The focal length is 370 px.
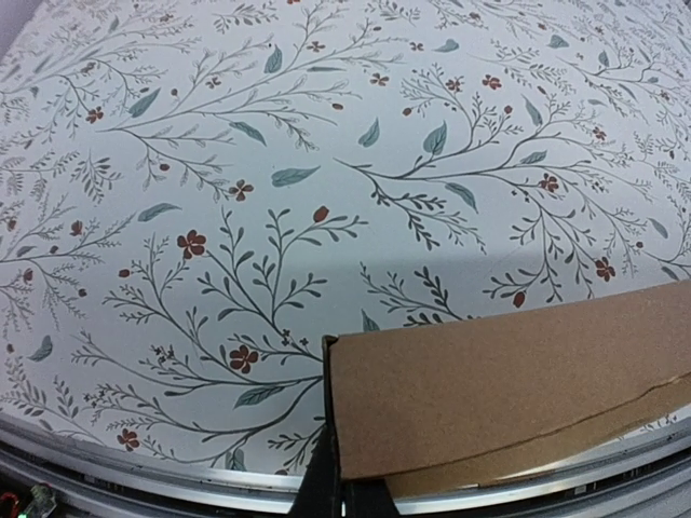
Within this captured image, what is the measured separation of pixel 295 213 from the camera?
0.729ft

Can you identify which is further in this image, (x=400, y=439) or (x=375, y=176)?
(x=375, y=176)

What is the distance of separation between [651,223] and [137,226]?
15.27 inches

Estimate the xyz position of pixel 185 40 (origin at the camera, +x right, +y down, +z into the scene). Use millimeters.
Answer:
(-141, -192, 273)

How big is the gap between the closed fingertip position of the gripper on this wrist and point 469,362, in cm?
4.2

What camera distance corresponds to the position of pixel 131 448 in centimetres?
17.6

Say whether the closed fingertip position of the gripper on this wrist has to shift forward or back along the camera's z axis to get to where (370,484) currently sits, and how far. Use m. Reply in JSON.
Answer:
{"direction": "back", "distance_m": 0.026}

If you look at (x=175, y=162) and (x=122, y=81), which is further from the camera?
(x=122, y=81)

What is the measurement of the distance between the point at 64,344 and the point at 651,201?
461mm

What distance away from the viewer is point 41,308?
0.200 metres

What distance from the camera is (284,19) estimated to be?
10.98 inches

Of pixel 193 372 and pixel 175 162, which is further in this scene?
pixel 175 162

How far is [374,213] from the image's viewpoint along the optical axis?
0.731ft

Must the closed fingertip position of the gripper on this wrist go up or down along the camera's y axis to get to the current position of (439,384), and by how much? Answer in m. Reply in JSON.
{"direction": "up", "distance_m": 0.019}

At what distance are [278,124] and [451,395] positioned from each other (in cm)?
21.3

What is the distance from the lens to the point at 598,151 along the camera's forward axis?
9.61 inches

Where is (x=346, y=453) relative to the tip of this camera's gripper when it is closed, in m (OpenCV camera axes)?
(0.001, -0.009, -0.021)

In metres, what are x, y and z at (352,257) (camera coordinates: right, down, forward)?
(0.006, 0.002, 0.214)

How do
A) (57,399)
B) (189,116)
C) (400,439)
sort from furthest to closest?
1. (189,116)
2. (57,399)
3. (400,439)

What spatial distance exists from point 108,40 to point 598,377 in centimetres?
44.6

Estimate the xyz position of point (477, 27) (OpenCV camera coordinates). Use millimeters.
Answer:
(126, -210, 282)

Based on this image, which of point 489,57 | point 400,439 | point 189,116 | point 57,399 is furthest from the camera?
point 489,57

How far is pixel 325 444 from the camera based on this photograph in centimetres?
7.8

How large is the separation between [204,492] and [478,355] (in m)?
0.179

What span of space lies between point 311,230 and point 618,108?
0.307 metres

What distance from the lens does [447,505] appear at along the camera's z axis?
18.2 cm

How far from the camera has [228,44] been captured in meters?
0.269
